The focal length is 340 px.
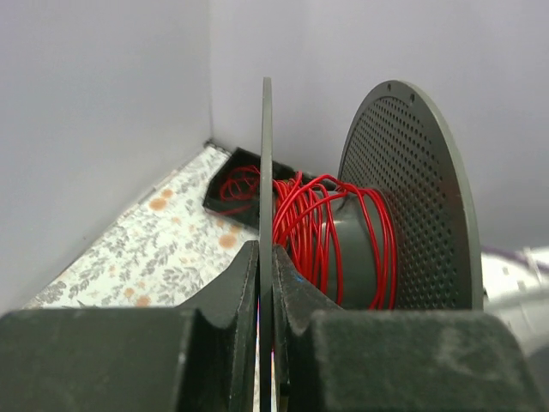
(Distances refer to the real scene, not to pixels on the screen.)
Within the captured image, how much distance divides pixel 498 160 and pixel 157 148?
74.6cm

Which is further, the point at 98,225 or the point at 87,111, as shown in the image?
the point at 98,225

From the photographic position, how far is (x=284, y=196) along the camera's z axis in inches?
6.39

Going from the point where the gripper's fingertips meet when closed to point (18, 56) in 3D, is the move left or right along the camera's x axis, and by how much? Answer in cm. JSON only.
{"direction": "left", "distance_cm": 34.4}

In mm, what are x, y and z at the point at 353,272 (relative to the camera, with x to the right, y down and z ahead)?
(40, 29, 156)

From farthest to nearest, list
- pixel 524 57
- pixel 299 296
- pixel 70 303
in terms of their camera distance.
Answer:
pixel 70 303, pixel 524 57, pixel 299 296

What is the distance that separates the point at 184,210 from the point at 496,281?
647 millimetres

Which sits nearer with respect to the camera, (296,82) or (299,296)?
(299,296)

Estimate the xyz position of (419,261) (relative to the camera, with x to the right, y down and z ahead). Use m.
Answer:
(0.060, 0.021, 0.134)

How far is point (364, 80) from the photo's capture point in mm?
686

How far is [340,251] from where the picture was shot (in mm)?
155

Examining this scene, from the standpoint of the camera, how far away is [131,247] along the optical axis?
2.436 ft

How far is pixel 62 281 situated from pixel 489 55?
891 millimetres

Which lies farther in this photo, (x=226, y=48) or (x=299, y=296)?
(x=226, y=48)

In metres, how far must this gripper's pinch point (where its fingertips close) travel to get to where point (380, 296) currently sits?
0.058

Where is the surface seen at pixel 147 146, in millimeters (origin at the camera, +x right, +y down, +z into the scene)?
(-281, -146, 782)

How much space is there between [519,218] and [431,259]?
76.6 centimetres

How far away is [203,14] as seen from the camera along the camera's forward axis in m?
0.748

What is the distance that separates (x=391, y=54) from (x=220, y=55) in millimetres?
408

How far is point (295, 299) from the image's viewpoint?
0.275ft

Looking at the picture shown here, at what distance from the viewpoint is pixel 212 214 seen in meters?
0.829

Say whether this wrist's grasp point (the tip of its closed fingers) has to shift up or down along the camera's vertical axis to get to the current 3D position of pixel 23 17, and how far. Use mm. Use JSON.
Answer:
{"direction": "up", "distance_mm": 276}

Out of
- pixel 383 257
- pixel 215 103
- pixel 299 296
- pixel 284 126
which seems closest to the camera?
pixel 299 296

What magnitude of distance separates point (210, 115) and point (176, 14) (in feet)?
1.018

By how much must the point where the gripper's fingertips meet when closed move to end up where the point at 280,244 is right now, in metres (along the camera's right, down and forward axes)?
(0.007, -0.002, 0.002)

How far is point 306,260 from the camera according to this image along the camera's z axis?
15.1 cm

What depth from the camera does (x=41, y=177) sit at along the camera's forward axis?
0.573m
